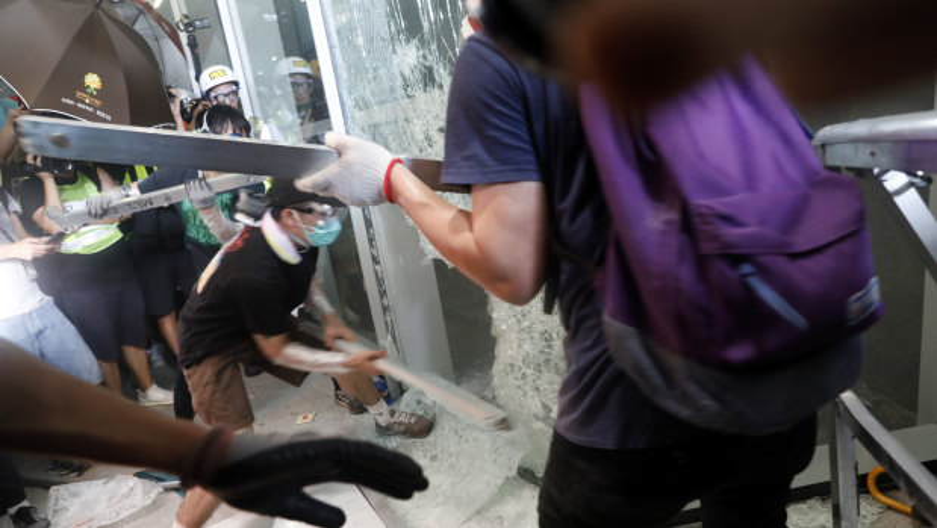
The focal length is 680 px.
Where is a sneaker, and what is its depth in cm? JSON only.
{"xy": [406, 424], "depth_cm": 269.6}
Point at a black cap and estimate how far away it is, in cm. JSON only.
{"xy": [294, 195], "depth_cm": 183.7}
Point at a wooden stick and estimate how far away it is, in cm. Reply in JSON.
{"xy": [438, 391], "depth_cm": 203.4}
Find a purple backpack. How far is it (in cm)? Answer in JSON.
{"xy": [731, 256], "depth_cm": 87.7}
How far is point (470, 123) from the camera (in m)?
1.046
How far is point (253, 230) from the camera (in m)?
1.890
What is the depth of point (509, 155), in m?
1.030
